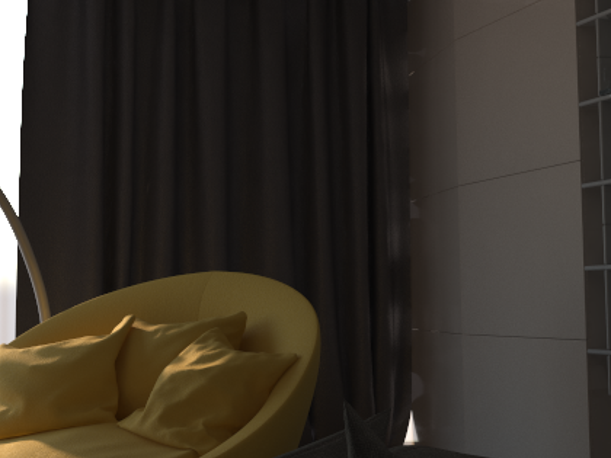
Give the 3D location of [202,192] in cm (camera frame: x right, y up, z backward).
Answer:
(-51, 19, -658)

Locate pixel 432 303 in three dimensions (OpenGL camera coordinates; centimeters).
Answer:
(65, -38, -653)

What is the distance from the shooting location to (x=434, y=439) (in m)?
6.54

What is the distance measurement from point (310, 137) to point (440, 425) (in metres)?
1.66

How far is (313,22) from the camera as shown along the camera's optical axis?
22.3ft

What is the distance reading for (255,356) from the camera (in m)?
4.44

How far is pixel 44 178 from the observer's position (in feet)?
20.7

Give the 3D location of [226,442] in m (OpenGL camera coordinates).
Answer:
(-0.24, -0.67, -4.15)

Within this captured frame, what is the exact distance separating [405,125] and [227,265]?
127 cm

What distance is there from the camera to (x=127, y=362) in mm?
4801

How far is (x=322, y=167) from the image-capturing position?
22.3ft

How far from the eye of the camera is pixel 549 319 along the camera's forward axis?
202 inches

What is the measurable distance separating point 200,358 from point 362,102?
2698mm

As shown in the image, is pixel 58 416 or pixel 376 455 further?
pixel 58 416

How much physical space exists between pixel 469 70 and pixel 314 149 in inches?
47.3

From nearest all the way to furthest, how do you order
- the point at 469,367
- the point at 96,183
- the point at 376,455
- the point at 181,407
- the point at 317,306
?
the point at 376,455, the point at 181,407, the point at 469,367, the point at 96,183, the point at 317,306

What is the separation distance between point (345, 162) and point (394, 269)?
654 mm

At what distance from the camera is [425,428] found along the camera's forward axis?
6730 millimetres

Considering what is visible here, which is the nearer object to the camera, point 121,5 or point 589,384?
point 589,384

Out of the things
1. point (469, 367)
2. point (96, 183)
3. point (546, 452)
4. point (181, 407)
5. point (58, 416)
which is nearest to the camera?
point (181, 407)

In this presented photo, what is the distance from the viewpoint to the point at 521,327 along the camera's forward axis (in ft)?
17.6

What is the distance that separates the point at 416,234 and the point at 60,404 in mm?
2705
